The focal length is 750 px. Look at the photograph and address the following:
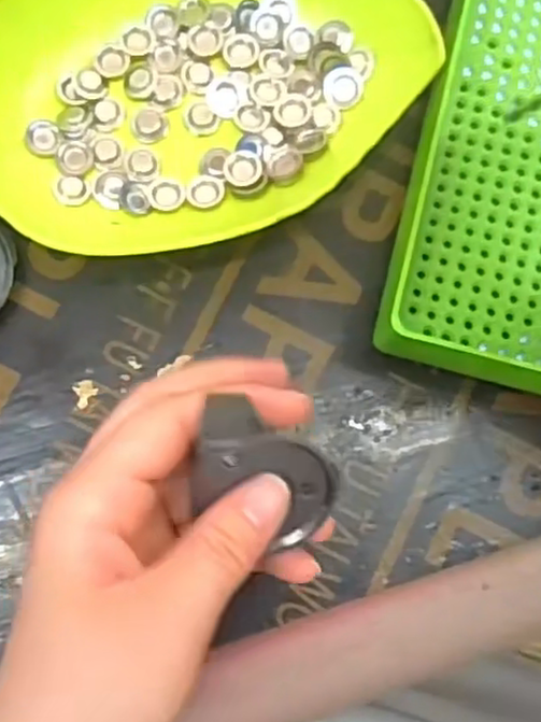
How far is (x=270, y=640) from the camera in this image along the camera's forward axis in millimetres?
248

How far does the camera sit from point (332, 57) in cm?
29.2

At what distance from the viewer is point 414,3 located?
279 millimetres

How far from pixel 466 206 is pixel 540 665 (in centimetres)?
26.9

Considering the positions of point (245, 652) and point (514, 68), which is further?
point (514, 68)

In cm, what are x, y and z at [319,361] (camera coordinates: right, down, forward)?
(1.8, 0.0, 28.0)

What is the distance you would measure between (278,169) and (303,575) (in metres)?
0.146

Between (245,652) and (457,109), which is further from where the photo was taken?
(457,109)

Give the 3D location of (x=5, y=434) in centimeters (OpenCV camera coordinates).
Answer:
(-9.5, 2.6, 26.1)

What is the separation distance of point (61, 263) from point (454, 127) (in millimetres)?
156

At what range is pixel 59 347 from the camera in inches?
10.67

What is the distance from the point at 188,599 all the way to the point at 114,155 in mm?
171

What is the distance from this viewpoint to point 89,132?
281 mm

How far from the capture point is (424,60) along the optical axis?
278mm

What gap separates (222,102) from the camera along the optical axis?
286mm

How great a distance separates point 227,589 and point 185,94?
0.188 metres

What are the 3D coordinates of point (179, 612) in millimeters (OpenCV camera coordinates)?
(-23, 64, 186)

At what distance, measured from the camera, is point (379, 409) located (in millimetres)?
278

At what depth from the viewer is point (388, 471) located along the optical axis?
274 mm

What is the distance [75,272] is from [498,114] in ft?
0.560
